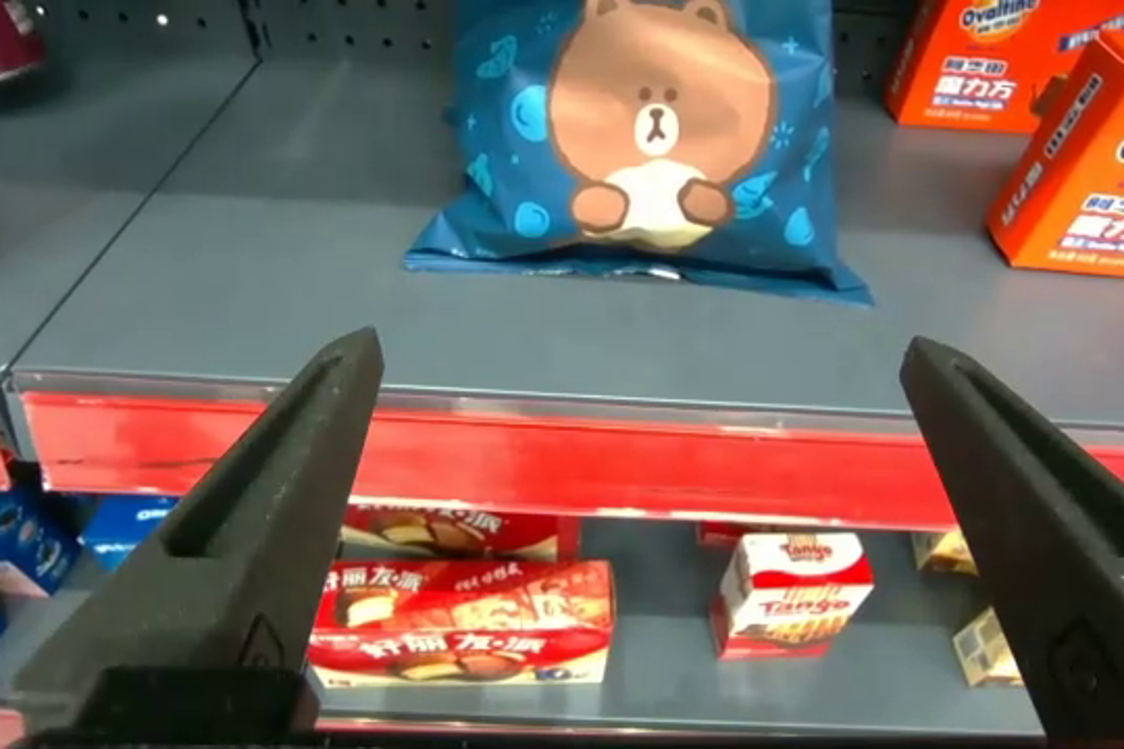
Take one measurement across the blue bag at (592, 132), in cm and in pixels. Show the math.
Actual span ≈ 16.8 cm
Endpoints: (452, 122), (830, 150)
Span in pixels = √((830 − 452)² + (150 − 122)²) = 379 px
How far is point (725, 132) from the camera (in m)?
0.279
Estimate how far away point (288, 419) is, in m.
0.097
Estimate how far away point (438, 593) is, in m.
0.541
